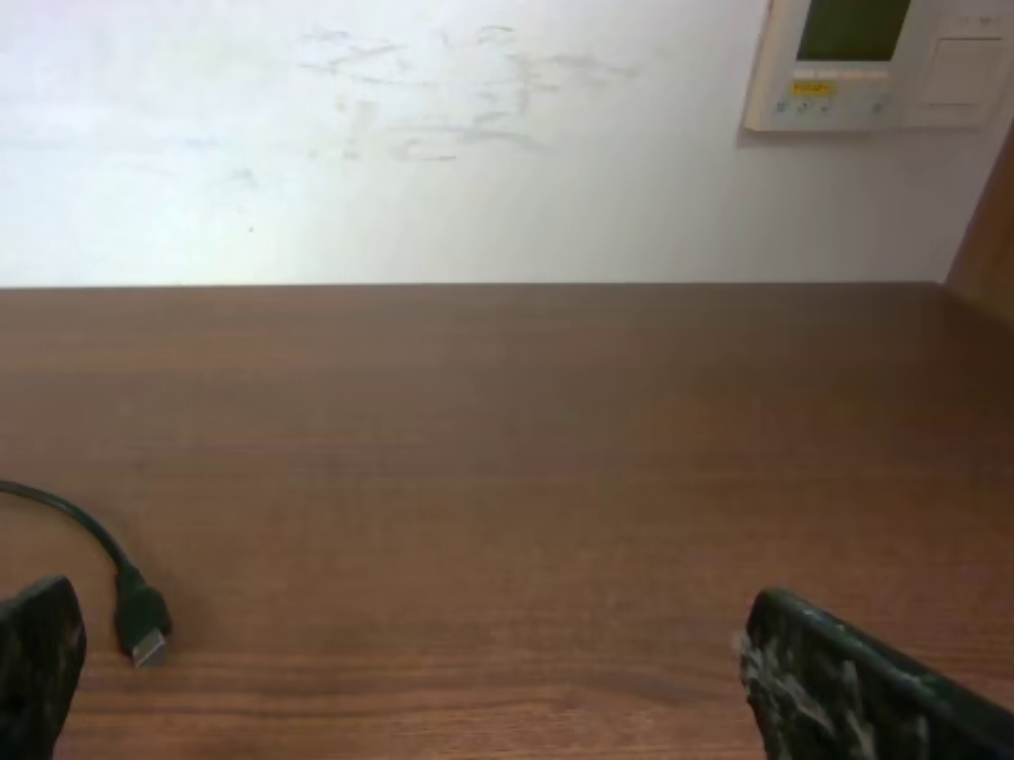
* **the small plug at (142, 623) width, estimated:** 0.024 metres
